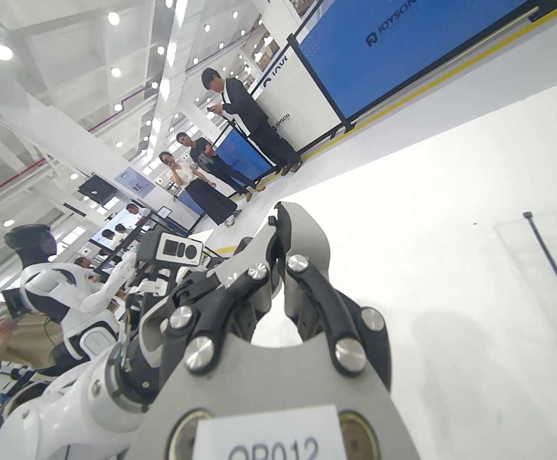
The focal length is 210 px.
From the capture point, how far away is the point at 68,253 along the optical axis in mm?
4023

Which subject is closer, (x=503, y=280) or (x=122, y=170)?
(x=503, y=280)

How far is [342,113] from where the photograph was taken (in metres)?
2.265

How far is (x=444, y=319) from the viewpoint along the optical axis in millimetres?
199

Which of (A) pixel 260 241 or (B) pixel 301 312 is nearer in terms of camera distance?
(B) pixel 301 312

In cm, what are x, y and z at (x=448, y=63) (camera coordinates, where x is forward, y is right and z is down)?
(166.4, 140.5, -133.8)

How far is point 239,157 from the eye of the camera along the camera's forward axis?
3.421 meters

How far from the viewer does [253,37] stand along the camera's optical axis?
432.6cm

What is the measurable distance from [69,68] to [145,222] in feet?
11.198

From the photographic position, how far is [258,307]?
0.087 meters

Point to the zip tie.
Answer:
(272,221)

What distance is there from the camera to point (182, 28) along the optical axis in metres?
3.714

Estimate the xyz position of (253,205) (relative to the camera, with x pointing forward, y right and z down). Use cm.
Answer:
(310.6, -44.6, -24.9)

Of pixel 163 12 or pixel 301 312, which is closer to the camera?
pixel 301 312

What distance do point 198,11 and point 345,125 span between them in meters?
3.925

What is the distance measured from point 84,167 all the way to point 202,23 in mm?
3729

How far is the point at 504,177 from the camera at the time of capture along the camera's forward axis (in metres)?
0.242

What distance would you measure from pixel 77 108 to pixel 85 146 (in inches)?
33.34
